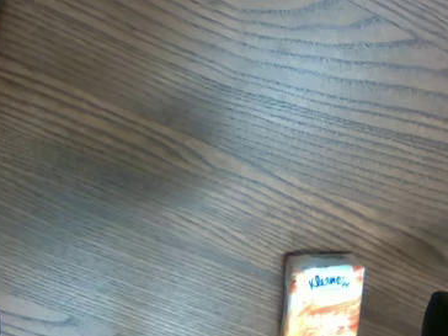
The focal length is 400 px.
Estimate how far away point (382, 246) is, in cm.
30.2
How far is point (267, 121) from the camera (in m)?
0.273
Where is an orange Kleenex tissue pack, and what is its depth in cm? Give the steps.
Location: (323, 283)
Edge pixels: (286, 306), (360, 306)
Apparent size = 360 - 286 = 74 px
Physical size ≈ 5.3 cm
Distance from the camera = focal length · physical size / apparent size = 400 · 5.3 / 74 = 28.6 cm
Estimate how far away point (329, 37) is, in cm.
26.2
